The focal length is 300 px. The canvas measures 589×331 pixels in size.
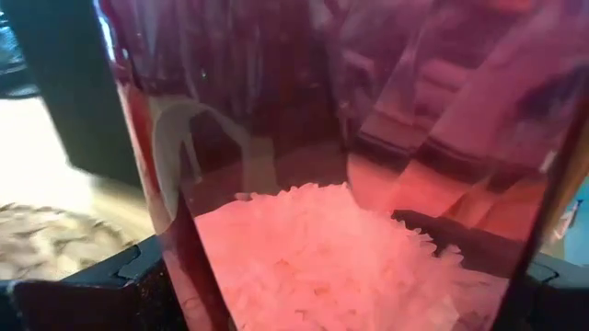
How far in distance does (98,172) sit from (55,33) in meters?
0.107

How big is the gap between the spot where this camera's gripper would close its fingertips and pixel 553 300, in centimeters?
6.6

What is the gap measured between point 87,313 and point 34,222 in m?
0.242

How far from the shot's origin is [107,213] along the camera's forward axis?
250mm

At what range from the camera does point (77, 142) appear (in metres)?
0.231

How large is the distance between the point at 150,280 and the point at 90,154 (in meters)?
0.214

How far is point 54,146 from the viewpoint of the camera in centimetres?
34.9

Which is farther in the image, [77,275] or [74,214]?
[74,214]

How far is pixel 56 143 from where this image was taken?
1.166 feet

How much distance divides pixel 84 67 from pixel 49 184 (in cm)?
16.1

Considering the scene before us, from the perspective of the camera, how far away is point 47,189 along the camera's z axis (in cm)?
27.9

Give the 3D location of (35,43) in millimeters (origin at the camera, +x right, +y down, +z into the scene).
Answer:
(-168, -81, 193)

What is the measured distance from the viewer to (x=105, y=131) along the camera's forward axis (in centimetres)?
21.5

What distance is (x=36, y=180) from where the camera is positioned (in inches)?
11.42

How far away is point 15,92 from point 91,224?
0.365 meters

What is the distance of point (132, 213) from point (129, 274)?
214mm

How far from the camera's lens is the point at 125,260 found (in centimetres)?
6.7

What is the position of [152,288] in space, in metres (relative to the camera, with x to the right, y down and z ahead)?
(-0.031, 0.027, 0.066)

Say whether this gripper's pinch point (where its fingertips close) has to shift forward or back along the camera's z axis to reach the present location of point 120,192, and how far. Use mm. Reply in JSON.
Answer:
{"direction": "forward", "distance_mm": 165}

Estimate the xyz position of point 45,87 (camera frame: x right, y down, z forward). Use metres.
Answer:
(-0.177, -0.057, 0.212)

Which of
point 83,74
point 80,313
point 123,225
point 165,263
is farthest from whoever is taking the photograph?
point 123,225

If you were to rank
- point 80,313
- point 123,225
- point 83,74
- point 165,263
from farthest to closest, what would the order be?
point 123,225 > point 83,74 > point 165,263 > point 80,313

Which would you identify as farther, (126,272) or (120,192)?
(120,192)

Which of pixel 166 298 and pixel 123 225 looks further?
pixel 123 225

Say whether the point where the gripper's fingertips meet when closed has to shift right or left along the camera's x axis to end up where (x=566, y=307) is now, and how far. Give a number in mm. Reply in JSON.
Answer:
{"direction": "right", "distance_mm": 40}

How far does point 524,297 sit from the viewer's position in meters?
0.062

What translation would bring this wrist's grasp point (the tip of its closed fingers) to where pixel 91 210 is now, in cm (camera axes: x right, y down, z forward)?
(-18.3, 1.9, 14.4)
